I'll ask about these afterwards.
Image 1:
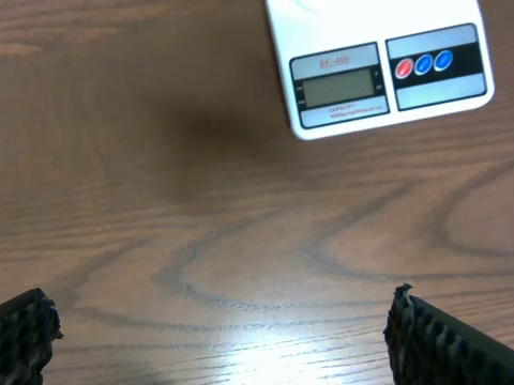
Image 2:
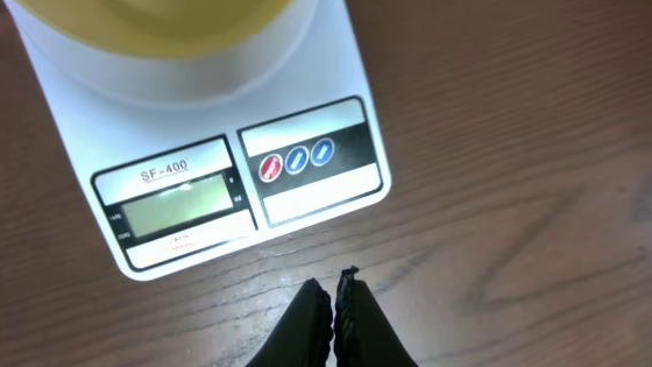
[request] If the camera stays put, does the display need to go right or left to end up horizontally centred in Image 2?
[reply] Right.
